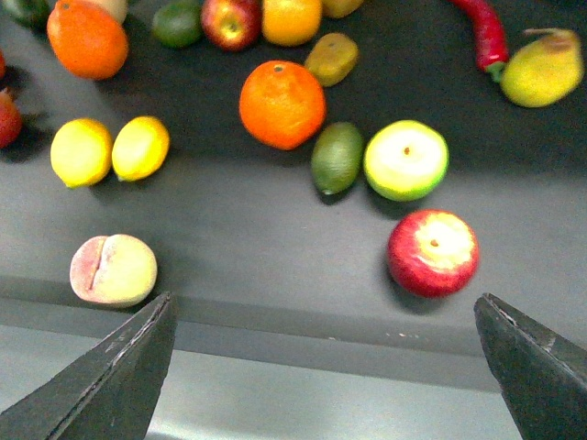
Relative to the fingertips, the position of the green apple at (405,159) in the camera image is higher.
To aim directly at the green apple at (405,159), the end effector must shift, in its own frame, down.
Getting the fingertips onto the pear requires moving 26.5 cm to the right, 1.9 cm up and 35.6 cm forward.
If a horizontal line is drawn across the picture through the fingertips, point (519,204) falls above it.
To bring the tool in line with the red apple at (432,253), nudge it right.
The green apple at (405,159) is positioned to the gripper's right.
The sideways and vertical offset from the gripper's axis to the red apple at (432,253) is 11.5 cm to the right and 11.6 cm down.
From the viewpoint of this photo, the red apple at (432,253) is 32.5 cm away.
